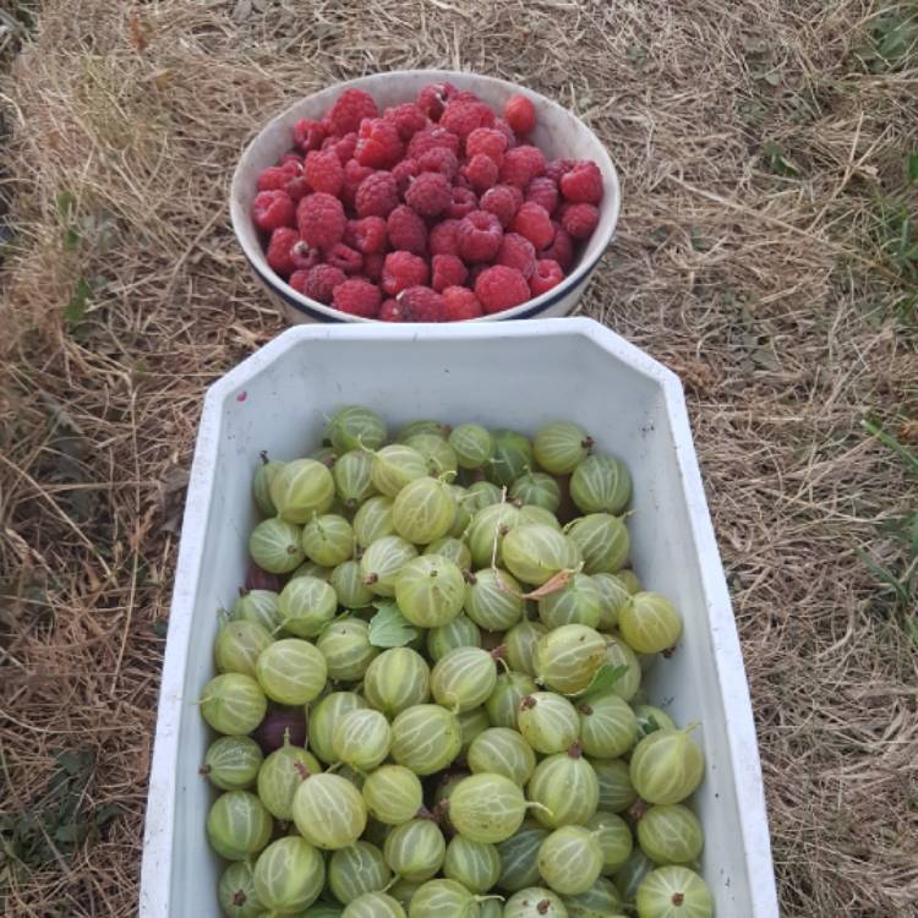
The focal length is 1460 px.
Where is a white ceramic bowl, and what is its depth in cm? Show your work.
Position in the image: (395, 92)
Endpoints: (230, 191), (616, 176)
Span in the image = √((616 - 230)² + (191 - 176)²) = 386 px
Real span ≈ 17.0 cm
Depth = focal length × real span / span in the image = 1460 × 17.0 / 386 = 64.3 cm
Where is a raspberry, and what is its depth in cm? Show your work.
Position in the image: (321, 219)
Endpoints: (315, 194), (327, 247)
Span in the image = √((327 - 315)² + (247 - 194)²) = 54 px
Real span ≈ 2.3 cm
Depth = focal length × real span / span in the image = 1460 × 2.3 / 54 = 62.2 cm
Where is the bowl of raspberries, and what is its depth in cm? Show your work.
Position in the image: (425, 202)
Endpoints: (230, 206), (619, 198)
Span in the image = √((619 - 230)² + (206 - 198)²) = 389 px
Real span ≈ 16.4 cm
Depth = focal length × real span / span in the image = 1460 × 16.4 / 389 = 61.6 cm
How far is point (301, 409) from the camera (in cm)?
52.9
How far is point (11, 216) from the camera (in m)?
0.755
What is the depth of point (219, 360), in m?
0.702
